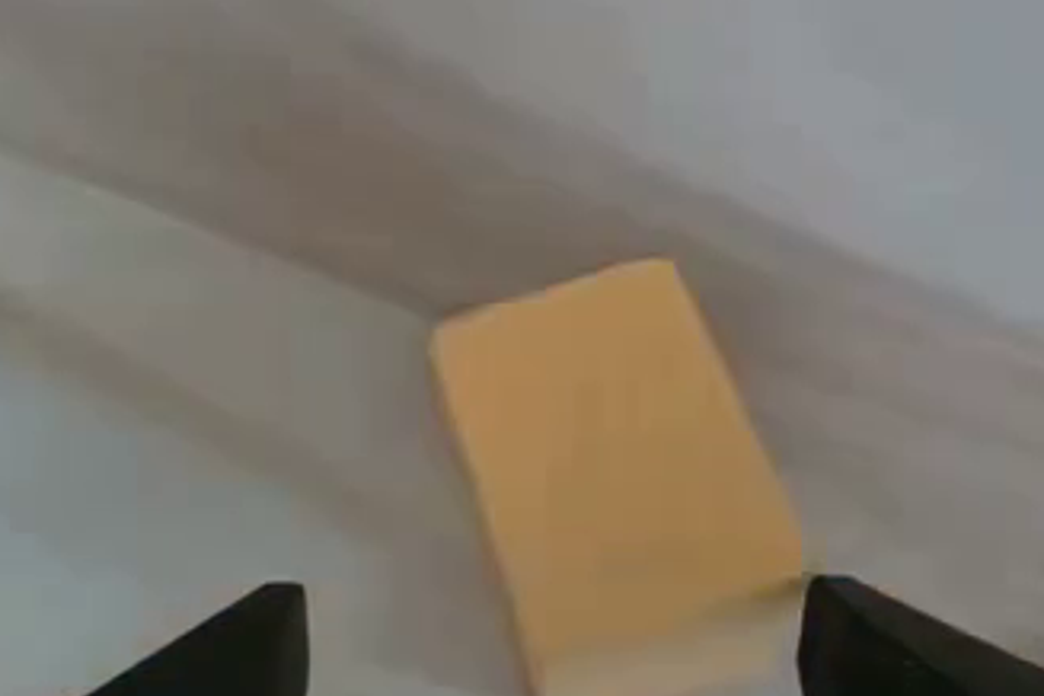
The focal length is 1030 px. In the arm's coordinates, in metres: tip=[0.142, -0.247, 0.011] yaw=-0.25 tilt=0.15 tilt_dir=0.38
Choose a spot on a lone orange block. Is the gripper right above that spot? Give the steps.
Lone orange block: pixel (620, 477)
Spot straight below the gripper: (552, 609)
Error right in the image ~ 0.009 m
Error up in the image ~ 0.015 m
Image right, in the arm's axes = (cos(yaw), sin(yaw)) = (cos(-0.25), sin(-0.25)) = (0.969, -0.247)
Image up, in the arm's axes = (-sin(yaw), cos(yaw)) = (0.247, 0.969)
Move = error right * image right + error up * image up = 0.009 * (0.969, -0.247) + 0.015 * (0.247, 0.969) = (0.012, 0.012) m
Goal = tip + move = (0.142, -0.247) + (0.012, 0.012) = (0.154, -0.235) m
Length of the move = sqrt(0.012**2 + 0.012**2) = 0.017 m
Lined up (within 0.02 m)? 0.017 < 0.02, so yes
